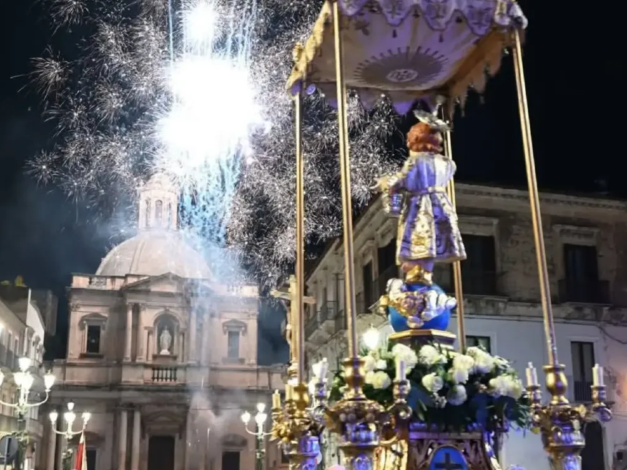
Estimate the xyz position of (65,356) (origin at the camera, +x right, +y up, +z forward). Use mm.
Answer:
(-13769, -6771, 44092)

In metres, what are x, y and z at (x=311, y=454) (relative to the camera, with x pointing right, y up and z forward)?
(-0.01, -1.40, 5.07)

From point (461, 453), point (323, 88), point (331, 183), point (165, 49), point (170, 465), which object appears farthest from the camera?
point (170, 465)

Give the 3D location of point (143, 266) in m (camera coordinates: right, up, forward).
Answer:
(-9.49, -1.78, 44.24)

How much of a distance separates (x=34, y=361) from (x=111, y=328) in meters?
4.79

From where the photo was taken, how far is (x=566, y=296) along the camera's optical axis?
2077 centimetres

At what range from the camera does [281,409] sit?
5.94m

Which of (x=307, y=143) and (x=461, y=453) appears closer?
(x=461, y=453)

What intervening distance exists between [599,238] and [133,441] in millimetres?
26494

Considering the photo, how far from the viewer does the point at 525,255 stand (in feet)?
68.2

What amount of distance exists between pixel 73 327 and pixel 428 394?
39.5m

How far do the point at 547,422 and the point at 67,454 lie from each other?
2141cm

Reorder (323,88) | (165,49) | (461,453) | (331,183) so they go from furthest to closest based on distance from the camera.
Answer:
(331,183) > (165,49) > (323,88) > (461,453)

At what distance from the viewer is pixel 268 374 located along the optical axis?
42.4 m

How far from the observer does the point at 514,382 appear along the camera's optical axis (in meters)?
5.20

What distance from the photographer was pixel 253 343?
43079mm

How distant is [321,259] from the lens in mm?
28189

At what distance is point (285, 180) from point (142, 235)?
2765 cm

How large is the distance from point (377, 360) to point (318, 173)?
14.0 metres

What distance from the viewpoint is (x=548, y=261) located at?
69.0ft

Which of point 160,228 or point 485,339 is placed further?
point 160,228

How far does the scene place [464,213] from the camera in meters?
20.6

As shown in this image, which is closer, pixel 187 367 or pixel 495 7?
pixel 495 7
